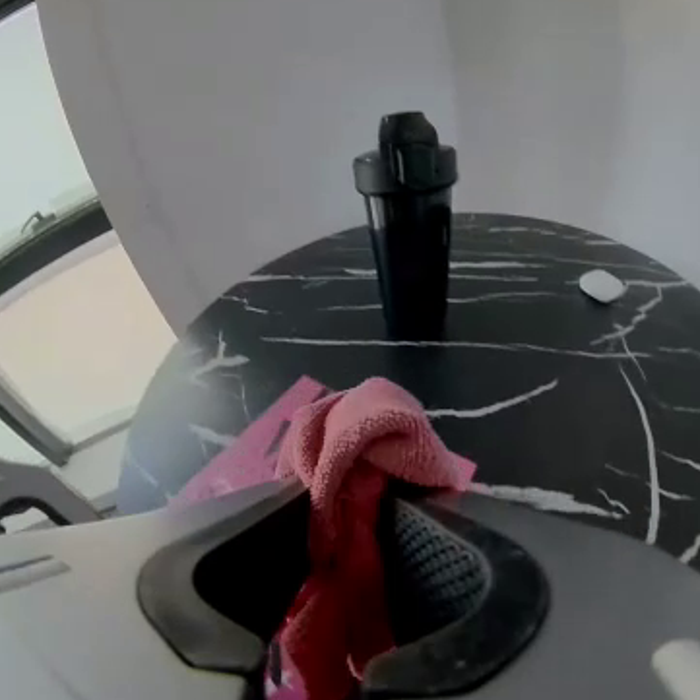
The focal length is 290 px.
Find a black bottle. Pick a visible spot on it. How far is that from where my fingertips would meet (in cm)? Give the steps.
Where the fingertips would meet: at (325, 476), depth: about 10.7 cm
Black bottle: at (410, 237), depth: about 24.3 cm
Ahead = object depth - fingertip depth = 24.3 - 10.7 = 13.6 cm
Right of the fingertips: about 6.4 cm
Down from the fingertips: about -14.0 cm
Distance = sqrt(ahead^2 + right^2 + down^2) = sqrt(13.6^2 + 6.4^2 + (-14.0)^2) = 20.5 cm
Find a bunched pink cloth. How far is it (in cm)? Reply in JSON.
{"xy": [371, 450], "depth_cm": 9.0}
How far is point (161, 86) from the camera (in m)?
0.463
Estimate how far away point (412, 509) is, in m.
0.077
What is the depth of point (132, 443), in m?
0.278
